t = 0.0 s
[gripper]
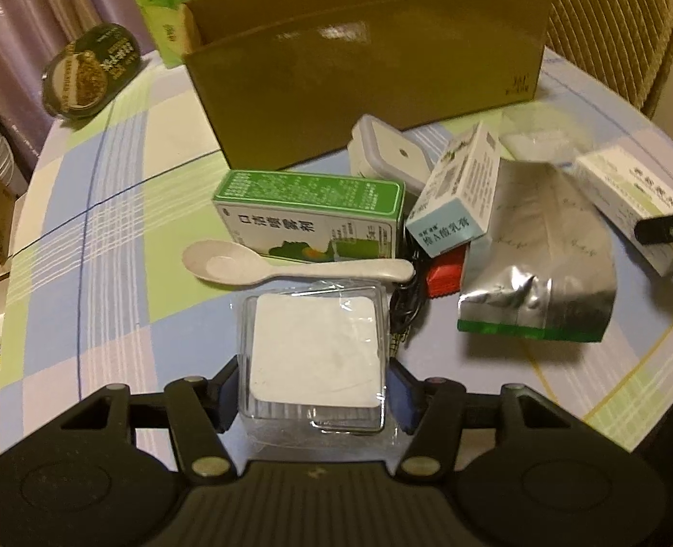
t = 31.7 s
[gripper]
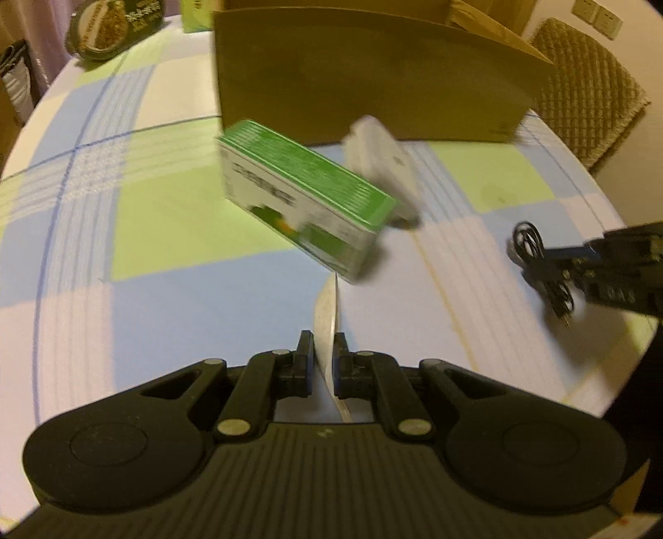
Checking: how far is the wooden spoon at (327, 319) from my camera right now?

Estimated at 5.9 inches.

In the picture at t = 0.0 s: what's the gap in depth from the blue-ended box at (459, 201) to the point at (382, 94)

About 3.9 inches further away.

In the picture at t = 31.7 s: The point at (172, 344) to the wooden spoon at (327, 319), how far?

Close to 3.7 inches.

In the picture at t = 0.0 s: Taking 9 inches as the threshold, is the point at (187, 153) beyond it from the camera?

Yes

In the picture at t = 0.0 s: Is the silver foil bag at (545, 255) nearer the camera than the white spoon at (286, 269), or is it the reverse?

the silver foil bag

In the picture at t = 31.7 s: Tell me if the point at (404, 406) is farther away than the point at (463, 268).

No

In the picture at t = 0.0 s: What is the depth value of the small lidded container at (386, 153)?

8.6 inches, roughly.

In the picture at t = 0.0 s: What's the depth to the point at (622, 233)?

Estimated at 8.7 inches.

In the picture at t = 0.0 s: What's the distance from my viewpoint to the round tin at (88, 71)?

I'd say 15.5 inches.

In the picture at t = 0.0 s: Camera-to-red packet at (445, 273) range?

8.0 inches, roughly.

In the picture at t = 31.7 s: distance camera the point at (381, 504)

Maybe 1.5 inches.

